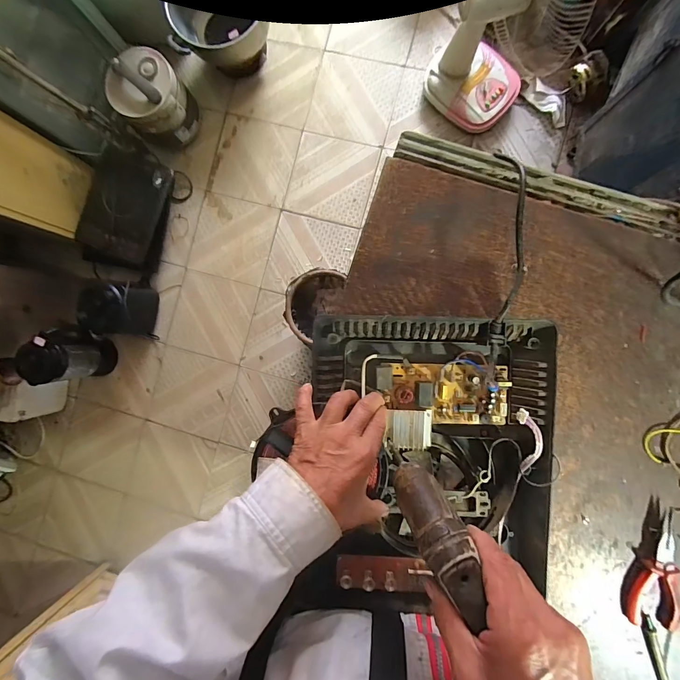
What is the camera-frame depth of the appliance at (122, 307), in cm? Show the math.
Opposite edges: (76, 306), (158, 312)
Physical size across the view ≈ 27.5 cm
Size in pixels = √((158 − 76)² + (312 − 306)²) = 82 px
Focal length ≈ 350 px
Depth = focal length × physical size ÷ size in pixels = 350 × 27.5 ÷ 82 = 117.4 cm
